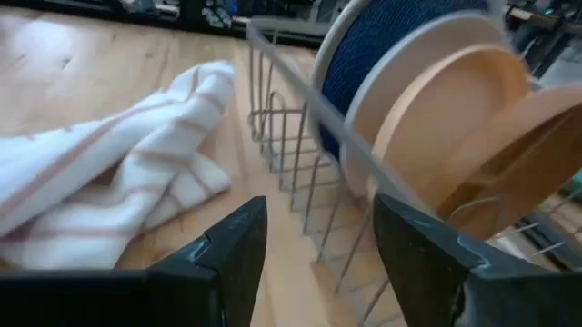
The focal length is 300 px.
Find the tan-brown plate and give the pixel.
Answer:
(492,144)

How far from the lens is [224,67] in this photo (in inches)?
12.57

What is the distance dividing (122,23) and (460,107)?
605mm

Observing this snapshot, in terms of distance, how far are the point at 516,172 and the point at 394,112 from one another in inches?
4.06

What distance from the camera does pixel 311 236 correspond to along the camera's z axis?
27.7 cm

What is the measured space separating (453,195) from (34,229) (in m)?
0.289

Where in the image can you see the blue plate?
[382, 41]

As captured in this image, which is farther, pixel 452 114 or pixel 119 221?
pixel 452 114

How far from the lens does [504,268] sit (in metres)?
0.057

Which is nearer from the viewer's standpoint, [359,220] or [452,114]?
[452,114]

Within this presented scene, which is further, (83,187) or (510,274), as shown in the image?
(83,187)

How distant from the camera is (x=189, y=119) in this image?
0.843 feet

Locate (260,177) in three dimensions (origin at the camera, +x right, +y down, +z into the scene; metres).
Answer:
(-0.033, 0.016, 0.322)

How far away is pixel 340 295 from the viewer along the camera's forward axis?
238mm

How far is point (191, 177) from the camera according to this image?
0.903ft

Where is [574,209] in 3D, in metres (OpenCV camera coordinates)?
(0.411, 0.067, 0.424)

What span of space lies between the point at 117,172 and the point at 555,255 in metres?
0.462

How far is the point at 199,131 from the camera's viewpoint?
0.891 feet

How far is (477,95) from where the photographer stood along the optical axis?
0.783 feet
